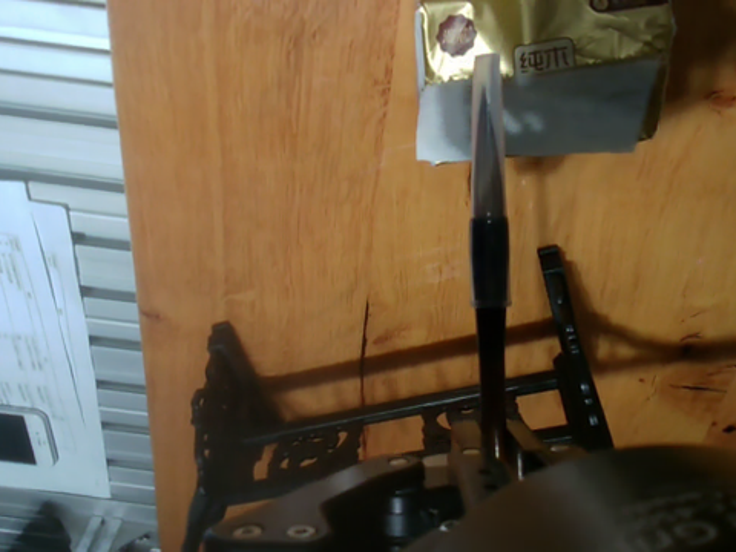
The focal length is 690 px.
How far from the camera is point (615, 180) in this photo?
0.43 m

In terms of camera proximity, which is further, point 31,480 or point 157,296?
point 31,480

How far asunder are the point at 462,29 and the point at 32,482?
54.6 cm

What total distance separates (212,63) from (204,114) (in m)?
0.03

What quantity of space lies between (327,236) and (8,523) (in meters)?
0.45

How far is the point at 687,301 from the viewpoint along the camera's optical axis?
0.48 m

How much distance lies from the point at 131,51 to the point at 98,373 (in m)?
0.27

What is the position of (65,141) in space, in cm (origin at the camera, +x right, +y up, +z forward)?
(-19.5, 8.6, 45.1)

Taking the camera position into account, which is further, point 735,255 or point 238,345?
point 238,345

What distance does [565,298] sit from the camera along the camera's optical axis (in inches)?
17.33

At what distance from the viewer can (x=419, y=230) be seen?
46.3cm

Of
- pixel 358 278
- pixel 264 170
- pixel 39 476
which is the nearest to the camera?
pixel 264 170

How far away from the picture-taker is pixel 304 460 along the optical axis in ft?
1.53

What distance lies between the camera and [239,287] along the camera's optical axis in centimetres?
49.9

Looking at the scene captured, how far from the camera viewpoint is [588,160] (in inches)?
16.87

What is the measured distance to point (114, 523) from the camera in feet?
2.15

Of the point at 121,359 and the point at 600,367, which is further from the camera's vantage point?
the point at 121,359

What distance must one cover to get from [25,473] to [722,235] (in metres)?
0.60

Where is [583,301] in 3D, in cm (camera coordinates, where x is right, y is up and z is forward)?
(15.1, -1.8, 48.4)

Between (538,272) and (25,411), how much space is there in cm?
43.2

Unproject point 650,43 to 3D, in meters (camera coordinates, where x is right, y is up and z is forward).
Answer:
(0.134, 0.110, 0.328)

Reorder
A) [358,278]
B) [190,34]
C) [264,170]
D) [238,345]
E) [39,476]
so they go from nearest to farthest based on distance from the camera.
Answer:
1. [190,34]
2. [264,170]
3. [358,278]
4. [238,345]
5. [39,476]

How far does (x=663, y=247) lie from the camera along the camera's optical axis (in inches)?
18.02
